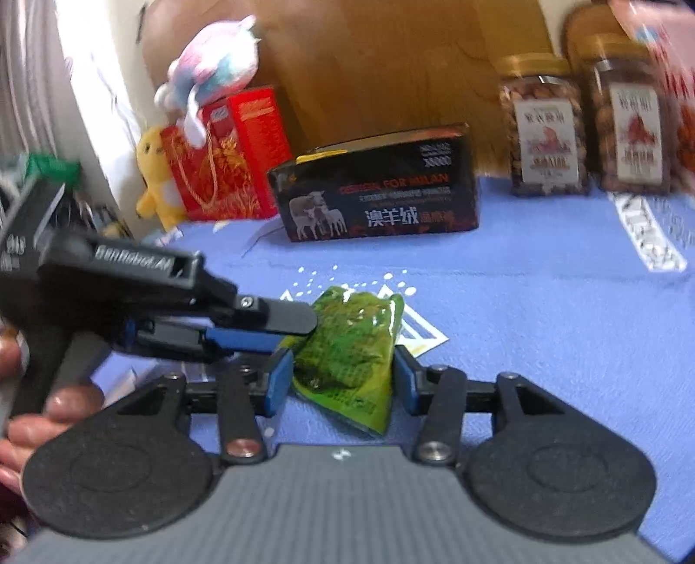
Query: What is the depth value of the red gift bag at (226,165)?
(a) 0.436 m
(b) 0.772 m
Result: a
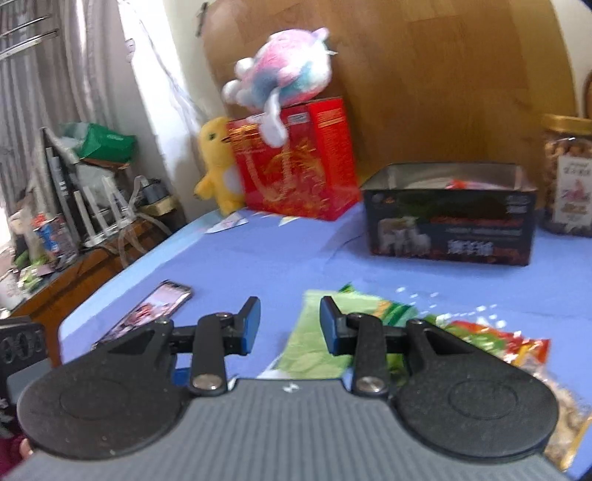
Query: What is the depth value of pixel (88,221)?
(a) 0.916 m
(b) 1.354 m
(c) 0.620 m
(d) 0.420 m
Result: c
